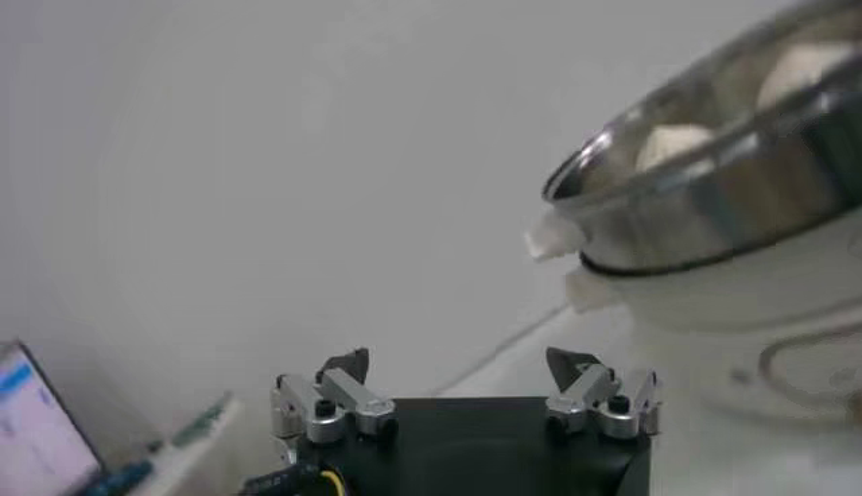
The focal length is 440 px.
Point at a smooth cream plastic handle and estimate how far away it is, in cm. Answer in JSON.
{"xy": [555, 237], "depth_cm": 36.2}
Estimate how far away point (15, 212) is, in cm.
68.2
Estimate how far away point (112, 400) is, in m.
0.745
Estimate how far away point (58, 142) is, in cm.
66.0
